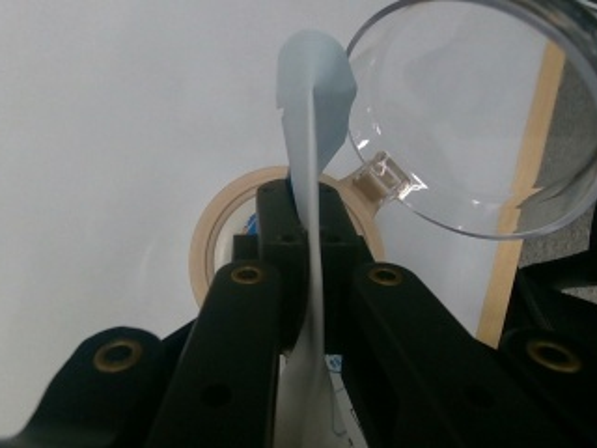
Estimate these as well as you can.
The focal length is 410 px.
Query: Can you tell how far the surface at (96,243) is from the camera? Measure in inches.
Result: 9.4 in.
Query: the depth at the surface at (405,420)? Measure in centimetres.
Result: 5.6 cm.
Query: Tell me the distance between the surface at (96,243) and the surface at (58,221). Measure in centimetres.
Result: 2.7 cm.
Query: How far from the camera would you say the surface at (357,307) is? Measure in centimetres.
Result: 7.5 cm.
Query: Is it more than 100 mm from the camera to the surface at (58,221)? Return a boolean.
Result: True
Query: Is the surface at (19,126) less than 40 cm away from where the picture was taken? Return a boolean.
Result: True
